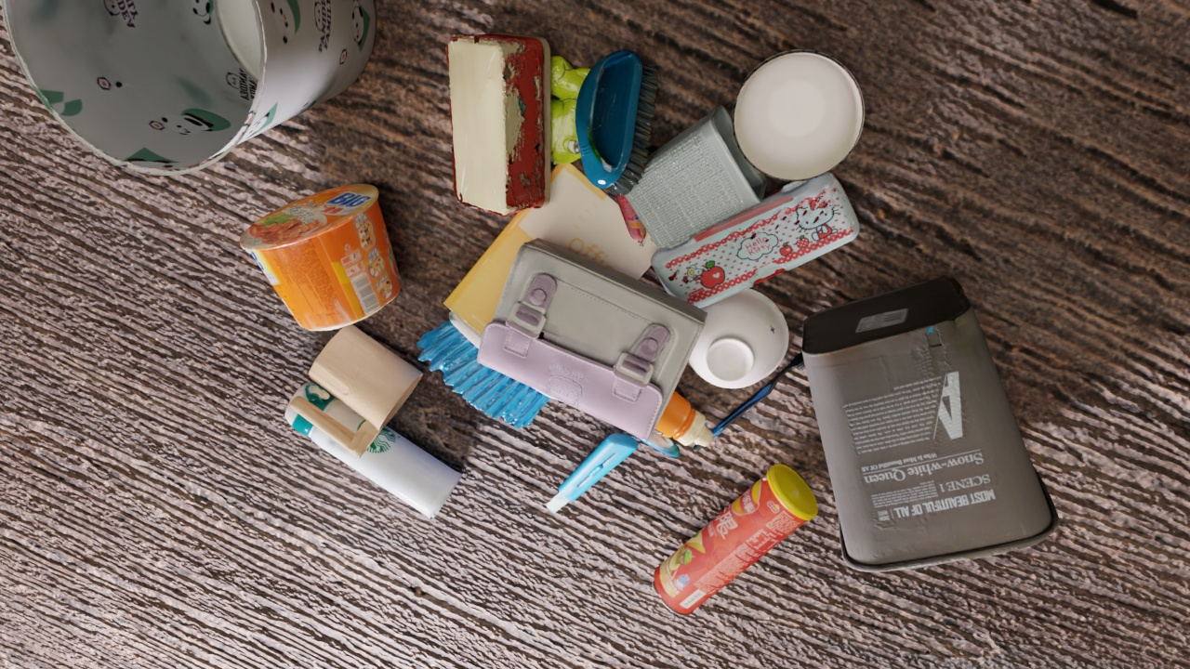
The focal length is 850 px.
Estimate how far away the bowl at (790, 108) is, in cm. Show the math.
Edges: (733, 115), (864, 115)
Actual size ≈ 12.2 cm
Size in the image = 864 - 733 = 131 px
Distance from the camera = focal length * actual size / size in the image = 850 * 12.2 / 131 = 79.2 cm
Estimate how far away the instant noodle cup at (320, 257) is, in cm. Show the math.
Edges: (240, 241), (379, 194)
Actual size ≈ 15.7 cm
Size in the image = sqrt((379 - 240)^2 + (241 - 194)^2) = 147 px
Distance from the camera = focal length * actual size / size in the image = 850 * 15.7 / 147 = 90.8 cm
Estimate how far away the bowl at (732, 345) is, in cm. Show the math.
Edges: (696, 340), (789, 340)
Actual size ≈ 9.8 cm
Size in the image = 789 - 696 = 93 px
Distance from the camera = focal length * actual size / size in the image = 850 * 9.8 / 93 = 89.6 cm
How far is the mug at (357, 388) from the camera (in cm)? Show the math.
Edges: (384, 346), (324, 431)
Actual size ≈ 12.3 cm
Size in the image = sqrt((384 - 324)^2 + (431 - 346)^2) = 104 px
Distance from the camera = focal length * actual size / size in the image = 850 * 12.3 / 104 = 100.5 cm
